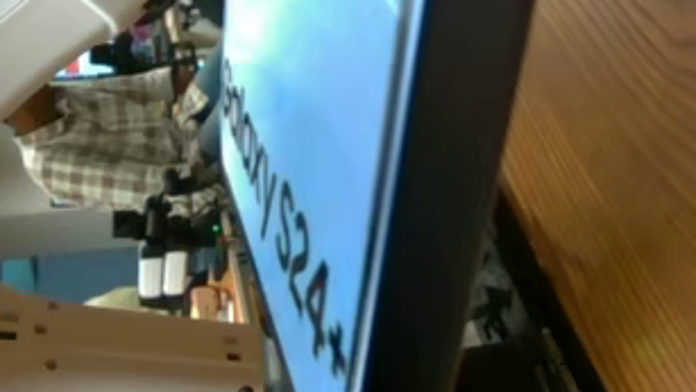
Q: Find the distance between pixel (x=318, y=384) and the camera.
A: 2.5 inches, roughly.
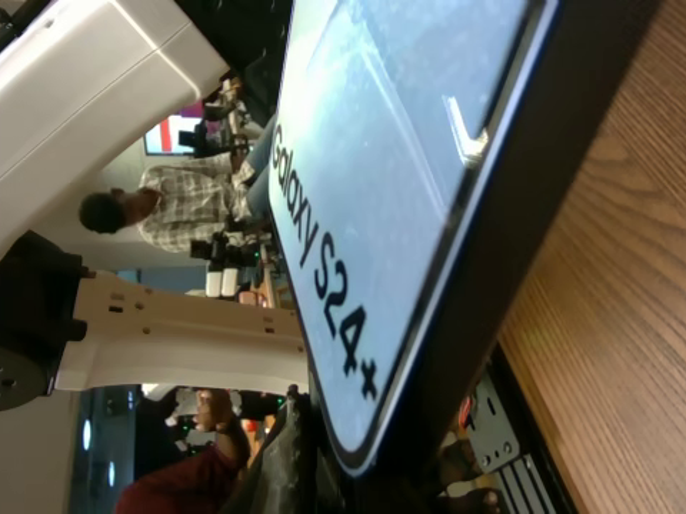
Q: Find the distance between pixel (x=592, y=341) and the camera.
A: 13.2 inches, roughly.
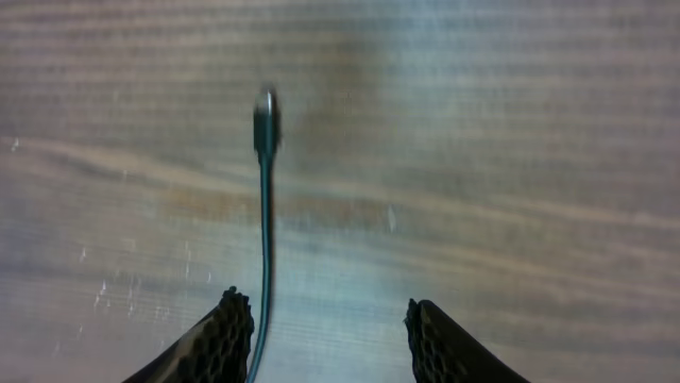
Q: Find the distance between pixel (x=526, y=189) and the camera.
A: 6.7 inches, roughly.
